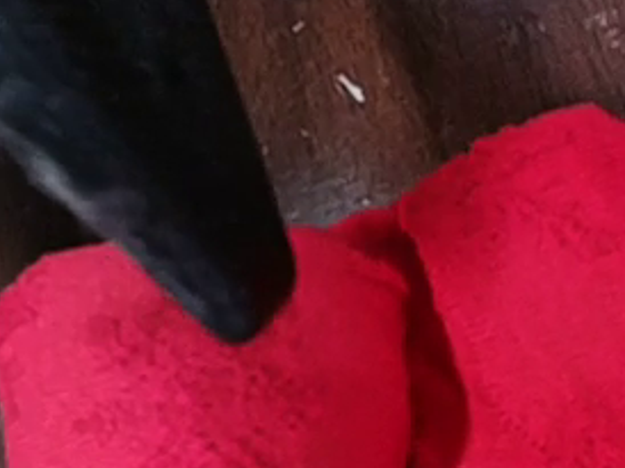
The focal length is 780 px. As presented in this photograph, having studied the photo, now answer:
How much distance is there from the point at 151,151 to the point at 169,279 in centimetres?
1.1

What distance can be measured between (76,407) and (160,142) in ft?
0.10

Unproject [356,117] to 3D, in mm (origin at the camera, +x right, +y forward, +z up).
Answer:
(6, 105, 16)

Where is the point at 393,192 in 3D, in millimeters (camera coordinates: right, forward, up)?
(10, 100, 5)

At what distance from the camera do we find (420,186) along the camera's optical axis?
0.293 feet

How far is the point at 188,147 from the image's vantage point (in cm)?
6.7

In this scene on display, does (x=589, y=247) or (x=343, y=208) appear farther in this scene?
(x=343, y=208)

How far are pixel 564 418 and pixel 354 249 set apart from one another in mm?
29

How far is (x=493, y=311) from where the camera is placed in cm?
8.0

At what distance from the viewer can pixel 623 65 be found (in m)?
0.09

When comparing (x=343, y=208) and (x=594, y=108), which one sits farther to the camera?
(x=343, y=208)

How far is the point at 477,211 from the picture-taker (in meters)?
0.08

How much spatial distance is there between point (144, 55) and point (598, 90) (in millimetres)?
53

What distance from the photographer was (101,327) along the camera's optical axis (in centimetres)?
7.8

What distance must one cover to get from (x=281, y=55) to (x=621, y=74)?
0.05 meters

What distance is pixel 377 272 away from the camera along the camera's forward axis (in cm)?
8.4

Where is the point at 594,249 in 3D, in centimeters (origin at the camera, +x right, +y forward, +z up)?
(2.9, 7.6, -0.1)

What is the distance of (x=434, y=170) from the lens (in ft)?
0.32

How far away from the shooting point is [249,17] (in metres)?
0.12

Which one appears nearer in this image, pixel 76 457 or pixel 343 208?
pixel 76 457
